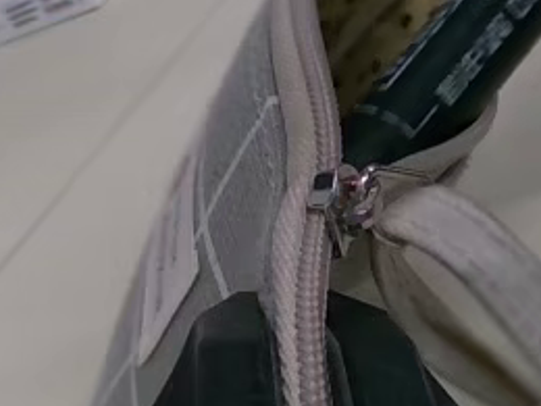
Q: What is the true 3D distance from the spot at (194, 367) to the spot at (3, 227)? Tell me briefly.
A: Around 29.3 centimeters.
Q: How do the spot at (3, 227) and the spot at (450, 113) compare, which is closer to the camera? Tell me briefly.
A: Closer: the spot at (450, 113)
Q: Give the depth of the spot at (477, 38) relative to the camera. Tell me briefly.
A: Roughly 14.3 centimeters.
